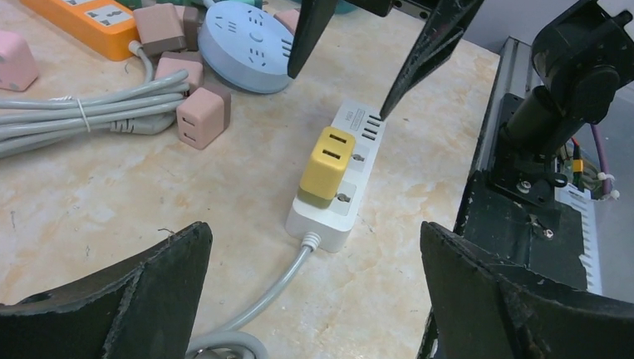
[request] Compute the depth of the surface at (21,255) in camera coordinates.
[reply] About 22.7 cm.
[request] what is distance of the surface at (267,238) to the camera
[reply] About 27.7 cm.
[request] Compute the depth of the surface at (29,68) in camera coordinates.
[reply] About 31.3 cm.
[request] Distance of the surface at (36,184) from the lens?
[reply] About 26.2 cm.
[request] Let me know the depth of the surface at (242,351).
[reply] About 18.8 cm.
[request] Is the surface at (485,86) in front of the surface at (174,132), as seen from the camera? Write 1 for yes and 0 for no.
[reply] 0
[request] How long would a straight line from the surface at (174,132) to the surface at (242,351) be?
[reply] About 21.2 cm.
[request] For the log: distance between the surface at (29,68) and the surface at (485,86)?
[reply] About 53.6 cm.
